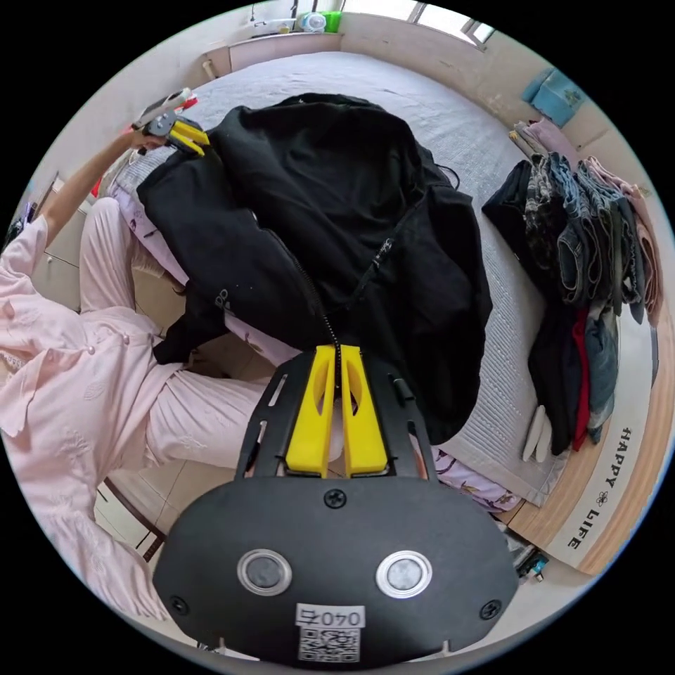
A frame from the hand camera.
Depth-wise, which is further back, pixel <394, 242> or pixel <489, 273>?

Between pixel <394, 242> and pixel <489, 273>, the object deeper in the scene is pixel <489, 273>.

how far away is pixel <394, 242> from pixel <197, 442>
Measure in centimeters. Roughly is fine.

From pixel <197, 442> to pixel <394, 242> it is 40 cm.

Which one is more in the foreground, pixel <197, 442> or pixel <339, 200>?

Pixel <197, 442> and pixel <339, 200> differ in depth, and the closer of them is pixel <197, 442>.

Let me know the depth of pixel <366, 178>. Measure in centimeters. Roughly is fine.

In camera coordinates, pixel <366, 178> has a depth of 28 cm.

what is distance between pixel <313, 245> and pixel <489, 273>
Measure in centimeters. Roughly is fine.

The real-world distance between pixel <313, 245> and pixel <489, 273> is approximately 35 cm.

